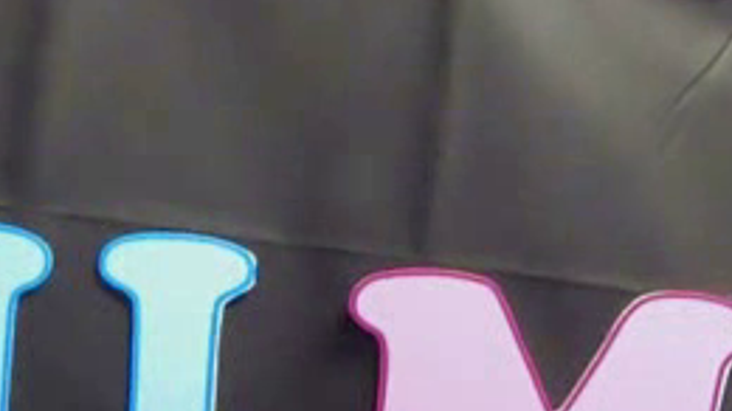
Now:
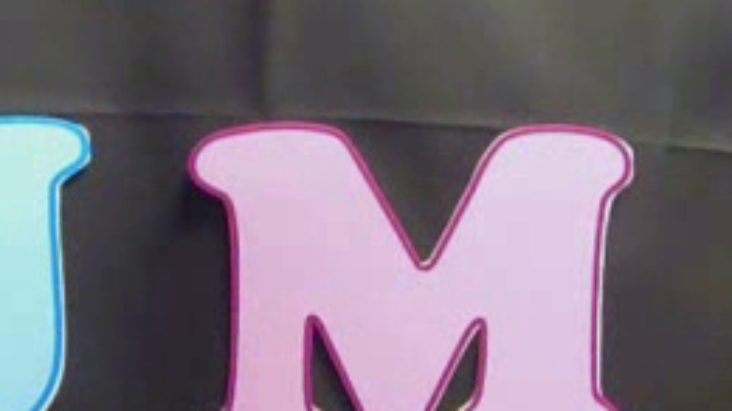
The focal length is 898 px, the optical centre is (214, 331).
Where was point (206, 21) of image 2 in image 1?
[378, 161]
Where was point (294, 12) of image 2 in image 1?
[459, 161]
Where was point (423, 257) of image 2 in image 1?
[555, 407]
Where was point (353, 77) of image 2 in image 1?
[508, 230]
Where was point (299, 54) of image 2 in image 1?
[461, 203]
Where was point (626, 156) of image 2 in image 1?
out of view
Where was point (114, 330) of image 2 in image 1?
out of view
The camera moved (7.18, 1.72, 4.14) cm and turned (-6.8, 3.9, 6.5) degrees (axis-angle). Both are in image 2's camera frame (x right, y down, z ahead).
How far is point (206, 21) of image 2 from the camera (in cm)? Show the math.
Same point in image 1: (378, 161)
Lens distortion: too large to triangulate
Depth by eye: about 65.6 cm
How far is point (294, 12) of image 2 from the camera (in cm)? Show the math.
Same point in image 1: (459, 161)
Lens distortion: too large to triangulate
Depth by eye: about 65.0 cm
